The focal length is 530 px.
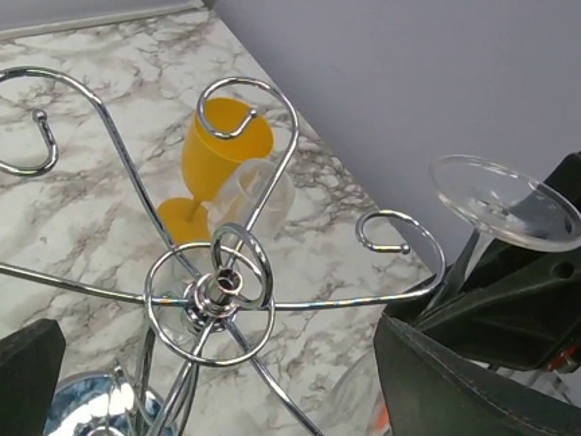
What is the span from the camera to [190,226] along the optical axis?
0.62 metres

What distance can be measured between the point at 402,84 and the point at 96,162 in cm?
43.2

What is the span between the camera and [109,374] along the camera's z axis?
473 mm

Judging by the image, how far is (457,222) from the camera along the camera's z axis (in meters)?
0.78

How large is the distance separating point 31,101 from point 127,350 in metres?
0.34

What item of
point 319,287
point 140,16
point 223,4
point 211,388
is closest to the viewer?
point 211,388

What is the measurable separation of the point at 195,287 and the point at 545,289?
0.529ft

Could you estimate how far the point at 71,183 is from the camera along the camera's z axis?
23.25 inches

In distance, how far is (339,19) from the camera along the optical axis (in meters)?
0.80

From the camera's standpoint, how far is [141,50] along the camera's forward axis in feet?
2.53

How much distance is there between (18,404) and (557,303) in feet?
0.81

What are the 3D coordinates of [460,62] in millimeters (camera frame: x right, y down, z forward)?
(214, -196, 709)

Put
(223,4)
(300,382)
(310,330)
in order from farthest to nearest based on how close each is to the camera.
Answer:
1. (223,4)
2. (310,330)
3. (300,382)

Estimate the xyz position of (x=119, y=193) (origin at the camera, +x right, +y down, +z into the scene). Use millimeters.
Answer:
(-203, -29, 613)

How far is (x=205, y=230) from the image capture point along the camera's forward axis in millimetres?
632

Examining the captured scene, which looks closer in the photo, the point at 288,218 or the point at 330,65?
the point at 288,218

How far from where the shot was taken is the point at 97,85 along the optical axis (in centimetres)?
69.3

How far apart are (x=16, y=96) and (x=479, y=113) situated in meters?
0.58

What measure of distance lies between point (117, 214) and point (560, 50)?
53.2cm

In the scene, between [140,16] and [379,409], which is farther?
[140,16]

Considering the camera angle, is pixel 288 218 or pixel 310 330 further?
pixel 288 218

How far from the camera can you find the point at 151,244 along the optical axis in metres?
0.59

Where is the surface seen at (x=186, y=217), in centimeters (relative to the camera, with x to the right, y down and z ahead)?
(-12.4, 0.0, 62.0)
